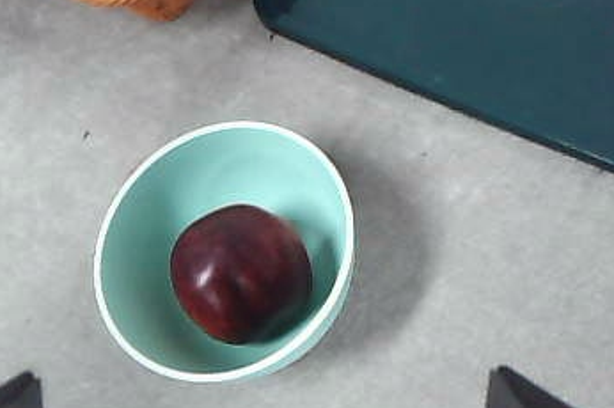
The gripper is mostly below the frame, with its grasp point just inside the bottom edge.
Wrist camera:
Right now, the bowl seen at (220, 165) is 275 mm from the gripper tips.
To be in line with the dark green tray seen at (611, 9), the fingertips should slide 168 mm right.
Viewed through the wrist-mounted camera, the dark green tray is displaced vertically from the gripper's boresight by 19 mm up.
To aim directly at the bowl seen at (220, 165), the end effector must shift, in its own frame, down.
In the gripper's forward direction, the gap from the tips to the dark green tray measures 292 mm.
